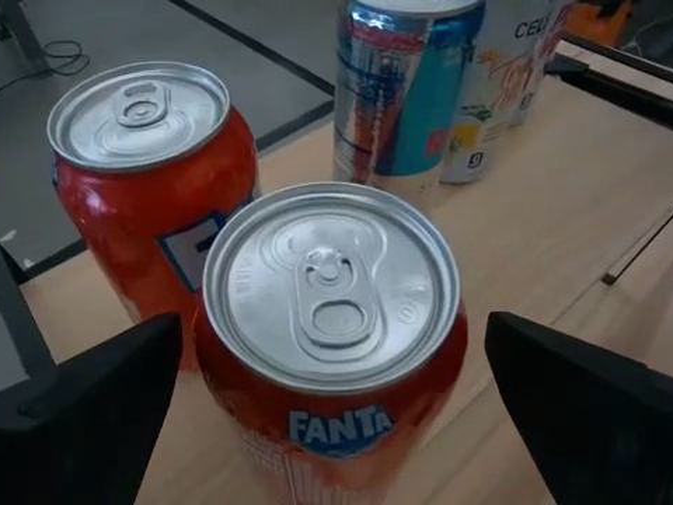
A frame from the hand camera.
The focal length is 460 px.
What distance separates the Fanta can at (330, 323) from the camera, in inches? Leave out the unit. 3.5
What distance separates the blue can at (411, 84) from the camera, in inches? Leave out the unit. 6.5
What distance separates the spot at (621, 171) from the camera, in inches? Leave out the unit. 11.8
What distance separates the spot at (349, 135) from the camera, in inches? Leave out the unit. 7.8
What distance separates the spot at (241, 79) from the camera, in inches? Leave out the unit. 84.8
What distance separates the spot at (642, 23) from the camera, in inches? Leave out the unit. 94.6
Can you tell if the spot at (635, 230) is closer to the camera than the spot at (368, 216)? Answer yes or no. No.
